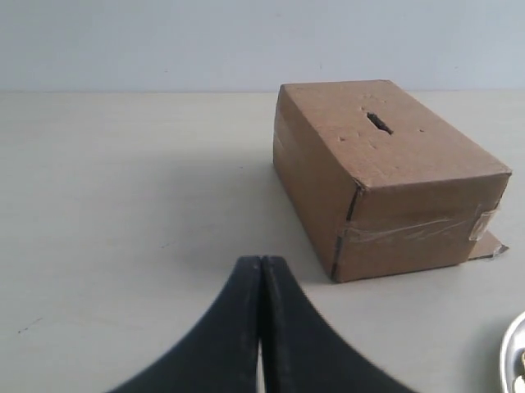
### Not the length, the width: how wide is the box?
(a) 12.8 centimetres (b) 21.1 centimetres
b

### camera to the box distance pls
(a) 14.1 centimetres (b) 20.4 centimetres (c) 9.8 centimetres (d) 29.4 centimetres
d

